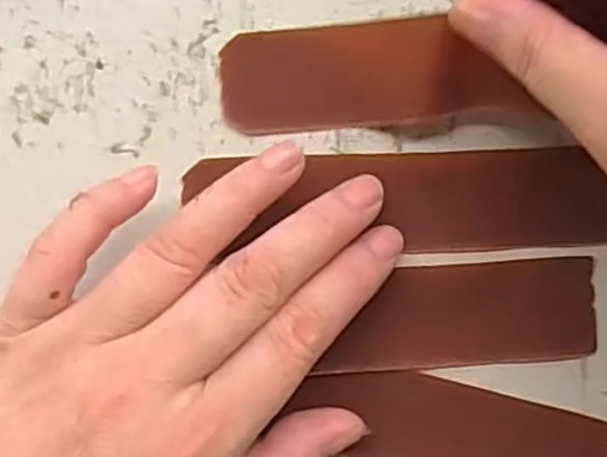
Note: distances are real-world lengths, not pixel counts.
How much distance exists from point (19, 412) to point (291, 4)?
143 mm

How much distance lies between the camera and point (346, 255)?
0.736ft

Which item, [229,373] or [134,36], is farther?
[134,36]

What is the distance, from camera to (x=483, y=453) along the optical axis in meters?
0.246

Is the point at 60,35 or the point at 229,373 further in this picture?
the point at 60,35

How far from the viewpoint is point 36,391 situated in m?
0.197

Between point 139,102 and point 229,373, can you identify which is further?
point 139,102

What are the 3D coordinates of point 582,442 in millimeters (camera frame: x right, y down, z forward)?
(89, 68, 249)

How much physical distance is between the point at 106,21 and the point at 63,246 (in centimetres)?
7.7

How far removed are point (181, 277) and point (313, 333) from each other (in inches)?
1.56

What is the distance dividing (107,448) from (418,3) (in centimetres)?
16.1

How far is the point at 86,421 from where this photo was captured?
192mm

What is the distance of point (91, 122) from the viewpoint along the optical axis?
233 mm

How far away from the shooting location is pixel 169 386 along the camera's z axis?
0.196 metres

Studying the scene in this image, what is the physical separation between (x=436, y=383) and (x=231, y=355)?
7.4 cm

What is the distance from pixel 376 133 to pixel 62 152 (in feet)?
0.325

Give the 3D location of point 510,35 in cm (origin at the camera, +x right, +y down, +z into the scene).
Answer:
(5.6, -5.2, 20.2)

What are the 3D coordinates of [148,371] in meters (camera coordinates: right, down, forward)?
(-0.040, 0.037, 0.195)

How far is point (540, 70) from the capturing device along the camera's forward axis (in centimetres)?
19.6

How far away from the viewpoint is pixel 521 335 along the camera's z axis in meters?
0.246

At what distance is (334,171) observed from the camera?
233 mm
